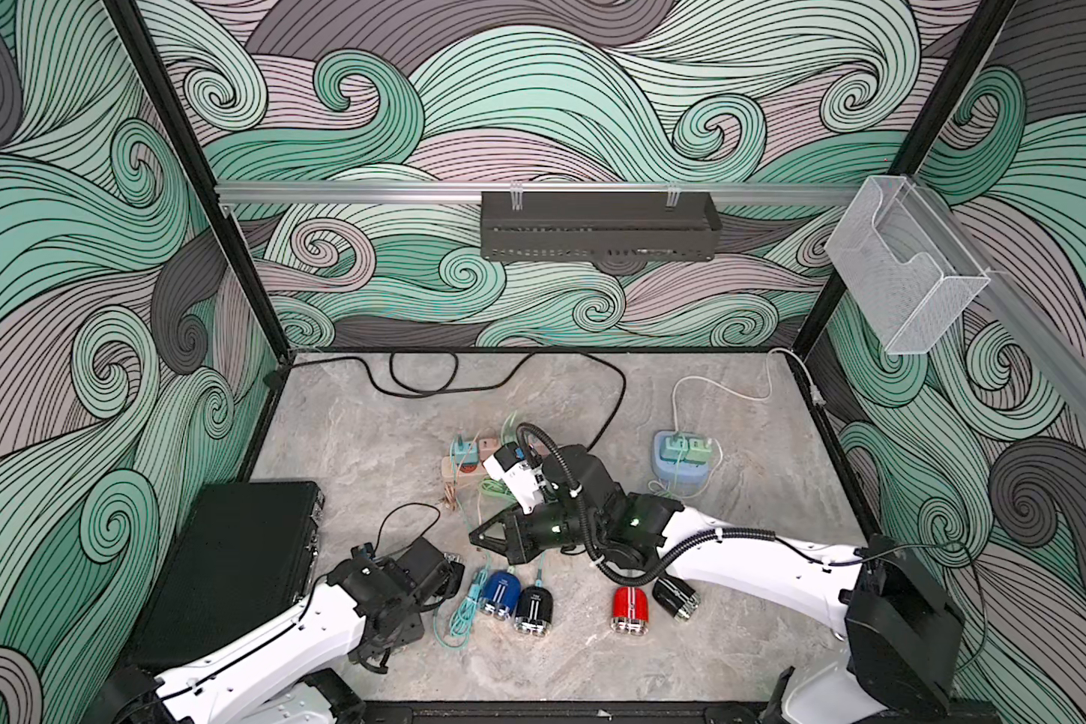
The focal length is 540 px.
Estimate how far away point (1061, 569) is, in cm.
68.7
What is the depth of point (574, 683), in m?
0.798
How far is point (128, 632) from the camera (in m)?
0.787
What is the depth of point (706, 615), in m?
0.863
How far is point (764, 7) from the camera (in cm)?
77.5
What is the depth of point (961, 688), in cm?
83.1
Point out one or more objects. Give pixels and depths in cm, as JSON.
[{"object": "black power strip cable", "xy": [427, 373], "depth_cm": 120.3}, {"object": "white power strip cable", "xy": [819, 398], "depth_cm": 118.9}, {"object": "black electric shaver", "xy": [535, 611], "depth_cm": 83.5}]
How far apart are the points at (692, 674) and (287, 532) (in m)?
0.668
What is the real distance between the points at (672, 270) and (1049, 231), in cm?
56.5
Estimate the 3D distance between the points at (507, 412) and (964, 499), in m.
0.767
